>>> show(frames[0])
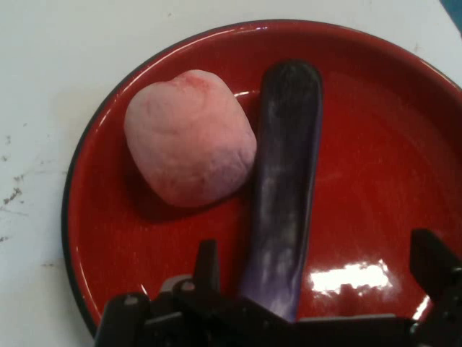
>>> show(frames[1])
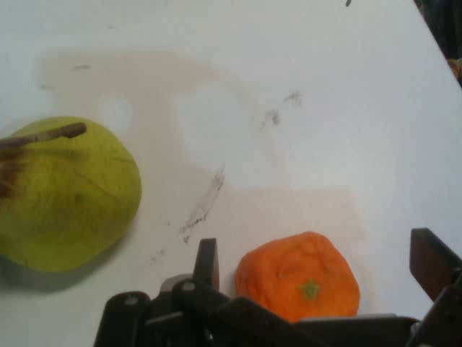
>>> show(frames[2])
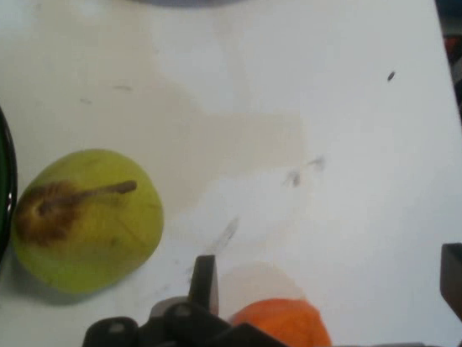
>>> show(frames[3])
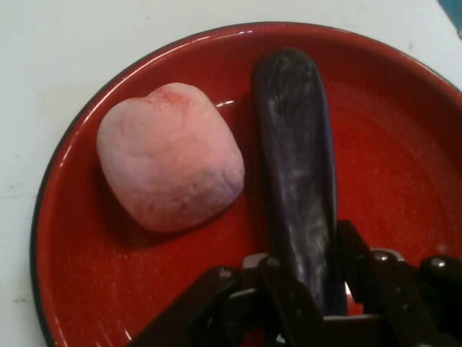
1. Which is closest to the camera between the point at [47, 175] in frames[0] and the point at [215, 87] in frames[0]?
the point at [215, 87] in frames[0]
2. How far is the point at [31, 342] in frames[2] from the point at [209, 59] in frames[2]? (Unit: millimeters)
211 mm
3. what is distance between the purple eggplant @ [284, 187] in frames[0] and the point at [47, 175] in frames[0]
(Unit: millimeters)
142 mm
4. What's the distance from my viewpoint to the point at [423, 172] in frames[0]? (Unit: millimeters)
269 mm
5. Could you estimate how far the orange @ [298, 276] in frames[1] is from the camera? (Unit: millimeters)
194 mm
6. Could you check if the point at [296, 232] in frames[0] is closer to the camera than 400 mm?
yes
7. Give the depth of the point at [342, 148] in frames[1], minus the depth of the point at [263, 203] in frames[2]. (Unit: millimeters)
-58 mm
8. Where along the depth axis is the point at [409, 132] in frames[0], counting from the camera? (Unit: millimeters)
280 mm
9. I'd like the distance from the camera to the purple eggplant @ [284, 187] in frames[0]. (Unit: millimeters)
230 mm
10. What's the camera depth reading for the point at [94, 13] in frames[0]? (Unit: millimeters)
331 mm
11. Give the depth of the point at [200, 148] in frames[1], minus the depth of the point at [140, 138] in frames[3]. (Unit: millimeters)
79 mm
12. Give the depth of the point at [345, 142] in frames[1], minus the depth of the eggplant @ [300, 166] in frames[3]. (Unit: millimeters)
80 mm
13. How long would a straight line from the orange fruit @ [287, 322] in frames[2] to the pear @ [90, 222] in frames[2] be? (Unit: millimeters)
113 mm
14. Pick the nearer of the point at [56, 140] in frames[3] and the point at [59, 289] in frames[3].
the point at [59, 289] in frames[3]
